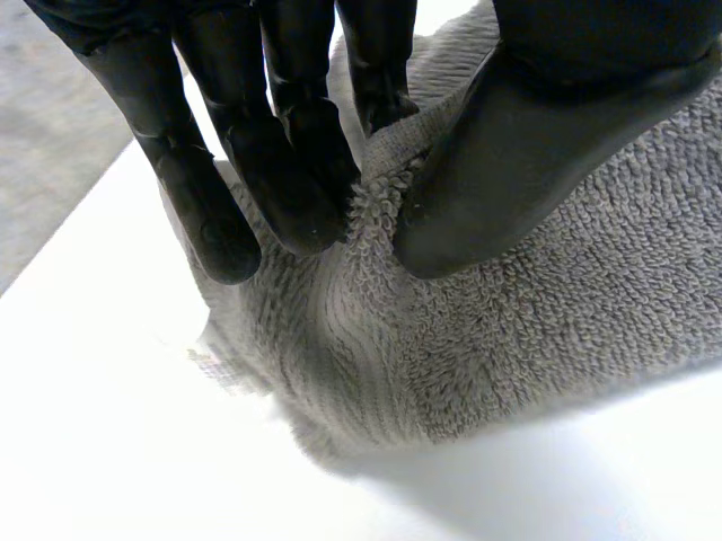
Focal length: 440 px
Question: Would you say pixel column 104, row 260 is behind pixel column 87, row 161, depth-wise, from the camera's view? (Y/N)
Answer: N

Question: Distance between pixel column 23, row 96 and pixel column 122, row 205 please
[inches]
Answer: 7.2 inches

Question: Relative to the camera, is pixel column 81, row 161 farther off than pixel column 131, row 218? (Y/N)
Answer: Y

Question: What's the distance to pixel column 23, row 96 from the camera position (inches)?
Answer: 20.0 inches

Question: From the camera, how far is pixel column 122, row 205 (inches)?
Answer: 19.3 inches

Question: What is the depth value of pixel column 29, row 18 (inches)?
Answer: 19.9 inches

